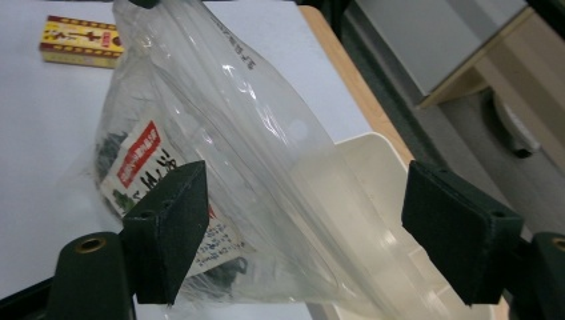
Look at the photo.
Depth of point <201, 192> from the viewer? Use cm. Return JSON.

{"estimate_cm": 9.3}

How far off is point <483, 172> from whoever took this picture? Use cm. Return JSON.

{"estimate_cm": 140.5}

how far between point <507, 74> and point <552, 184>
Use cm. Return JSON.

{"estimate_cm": 80.1}

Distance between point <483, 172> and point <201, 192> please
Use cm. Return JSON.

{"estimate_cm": 165.6}

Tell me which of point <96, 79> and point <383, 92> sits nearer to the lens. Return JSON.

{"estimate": "point <96, 79>"}

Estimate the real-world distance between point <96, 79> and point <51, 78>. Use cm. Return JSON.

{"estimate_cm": 5.0}

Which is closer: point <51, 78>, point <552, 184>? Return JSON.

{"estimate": "point <51, 78>"}

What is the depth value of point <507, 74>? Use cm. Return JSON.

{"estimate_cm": 113.8}

